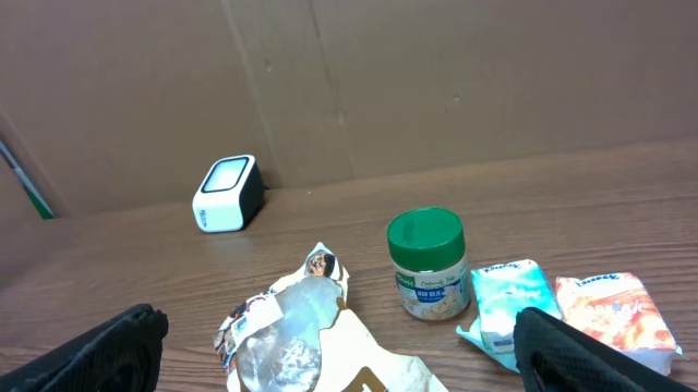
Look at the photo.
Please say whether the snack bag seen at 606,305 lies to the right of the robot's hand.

yes

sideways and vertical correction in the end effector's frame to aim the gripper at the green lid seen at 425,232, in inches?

right: 2.6 in and down: 3.3 in

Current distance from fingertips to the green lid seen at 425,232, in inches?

8.5 in

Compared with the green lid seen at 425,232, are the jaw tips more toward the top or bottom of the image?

bottom

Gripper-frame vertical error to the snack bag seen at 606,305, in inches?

down: 3.6 in

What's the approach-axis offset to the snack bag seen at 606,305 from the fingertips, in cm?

11.0 cm

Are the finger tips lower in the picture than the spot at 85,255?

yes

